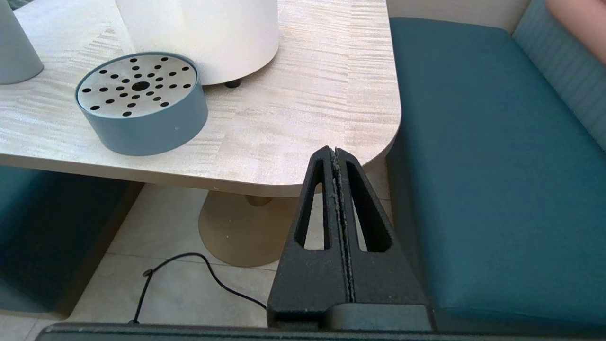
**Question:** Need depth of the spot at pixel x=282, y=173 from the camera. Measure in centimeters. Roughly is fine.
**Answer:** 31 cm

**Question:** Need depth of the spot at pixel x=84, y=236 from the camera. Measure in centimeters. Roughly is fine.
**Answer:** 89 cm

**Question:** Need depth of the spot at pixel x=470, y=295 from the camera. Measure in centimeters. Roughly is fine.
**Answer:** 55 cm

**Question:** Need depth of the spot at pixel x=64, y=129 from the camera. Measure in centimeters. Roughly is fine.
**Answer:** 34 cm

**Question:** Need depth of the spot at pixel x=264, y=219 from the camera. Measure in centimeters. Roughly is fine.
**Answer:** 110 cm

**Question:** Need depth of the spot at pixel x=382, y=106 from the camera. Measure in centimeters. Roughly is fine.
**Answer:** 38 cm

